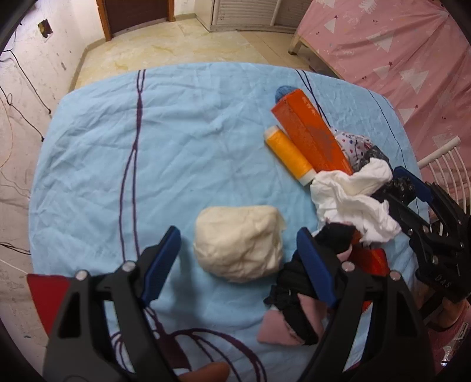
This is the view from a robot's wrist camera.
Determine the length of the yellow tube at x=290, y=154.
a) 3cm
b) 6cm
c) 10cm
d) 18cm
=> b) 6cm
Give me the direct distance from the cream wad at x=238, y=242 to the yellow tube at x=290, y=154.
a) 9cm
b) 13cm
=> a) 9cm
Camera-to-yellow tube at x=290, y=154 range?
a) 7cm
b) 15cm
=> b) 15cm
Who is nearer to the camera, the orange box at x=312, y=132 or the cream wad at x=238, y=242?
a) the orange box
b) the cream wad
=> b) the cream wad
